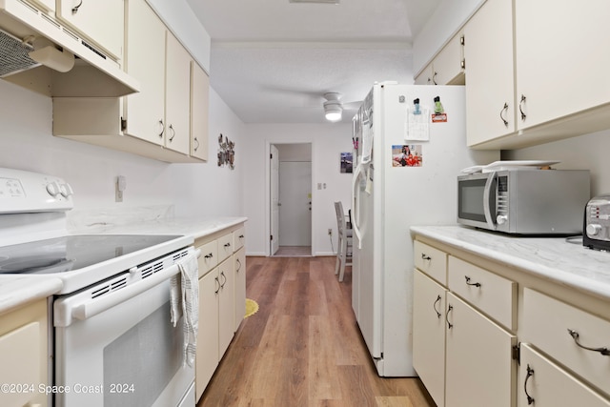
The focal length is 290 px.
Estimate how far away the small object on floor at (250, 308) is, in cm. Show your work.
Opposite edges: (246, 298), (246, 318)
True size ≈ 19.3 cm
Size in the image = 318 - 298 = 20 px
Depth = focal length · true size / size in the image = 290 · 19.3 / 20 = 279.9 cm
